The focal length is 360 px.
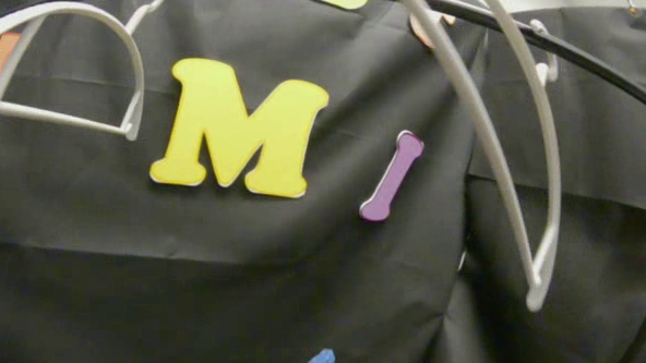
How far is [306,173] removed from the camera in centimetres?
66.1

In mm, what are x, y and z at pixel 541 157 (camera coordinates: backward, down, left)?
(-849, -106, -613)

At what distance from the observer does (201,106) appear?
523mm

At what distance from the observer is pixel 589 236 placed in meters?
0.721

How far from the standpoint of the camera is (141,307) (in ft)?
1.666

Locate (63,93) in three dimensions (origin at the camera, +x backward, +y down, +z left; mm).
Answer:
(-408, -175, 379)

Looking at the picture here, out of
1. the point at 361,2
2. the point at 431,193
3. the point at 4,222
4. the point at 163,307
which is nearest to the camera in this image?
the point at 4,222

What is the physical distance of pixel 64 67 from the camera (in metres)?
0.405

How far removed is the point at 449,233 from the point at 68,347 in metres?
0.877

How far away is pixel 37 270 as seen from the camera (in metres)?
0.395

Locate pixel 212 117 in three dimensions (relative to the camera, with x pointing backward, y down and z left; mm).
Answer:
(-536, -123, 174)

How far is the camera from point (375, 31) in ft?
2.289

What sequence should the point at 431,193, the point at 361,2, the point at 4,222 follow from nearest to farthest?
the point at 4,222 → the point at 361,2 → the point at 431,193

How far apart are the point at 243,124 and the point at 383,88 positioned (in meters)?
0.337

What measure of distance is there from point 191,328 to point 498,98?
1.029m

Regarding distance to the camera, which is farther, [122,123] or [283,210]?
[283,210]

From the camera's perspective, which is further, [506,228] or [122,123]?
[506,228]

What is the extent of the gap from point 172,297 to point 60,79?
1.520 ft

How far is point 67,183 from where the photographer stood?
1.393ft

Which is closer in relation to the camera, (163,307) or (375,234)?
(163,307)

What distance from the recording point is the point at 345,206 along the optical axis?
28.13 inches

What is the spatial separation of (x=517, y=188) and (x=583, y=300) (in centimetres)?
38.9

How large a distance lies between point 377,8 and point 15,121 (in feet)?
2.380
